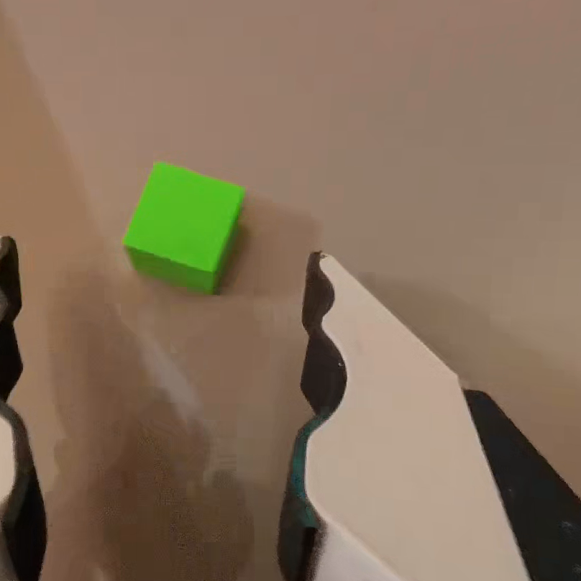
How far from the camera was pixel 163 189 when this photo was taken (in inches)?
5.90

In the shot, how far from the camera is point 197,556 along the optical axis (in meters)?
0.152

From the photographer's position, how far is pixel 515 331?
0.180 metres

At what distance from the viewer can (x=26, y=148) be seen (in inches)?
6.83

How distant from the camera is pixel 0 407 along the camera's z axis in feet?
0.257

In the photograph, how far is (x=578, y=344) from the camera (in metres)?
0.182
